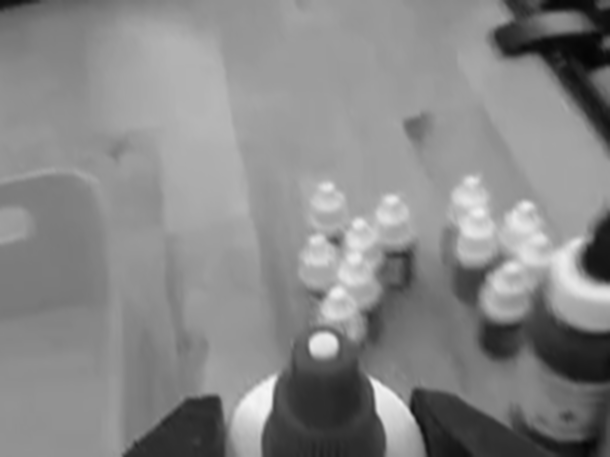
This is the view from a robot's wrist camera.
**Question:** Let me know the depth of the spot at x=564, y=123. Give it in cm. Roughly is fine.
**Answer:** 42 cm

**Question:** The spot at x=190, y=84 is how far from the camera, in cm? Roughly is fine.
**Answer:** 50 cm

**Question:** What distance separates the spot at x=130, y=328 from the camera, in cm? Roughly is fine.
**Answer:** 35 cm

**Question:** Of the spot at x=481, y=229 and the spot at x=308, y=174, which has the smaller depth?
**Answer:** the spot at x=481, y=229

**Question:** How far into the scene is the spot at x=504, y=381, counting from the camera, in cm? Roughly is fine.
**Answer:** 31 cm

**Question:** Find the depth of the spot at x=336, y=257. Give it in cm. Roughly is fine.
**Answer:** 32 cm

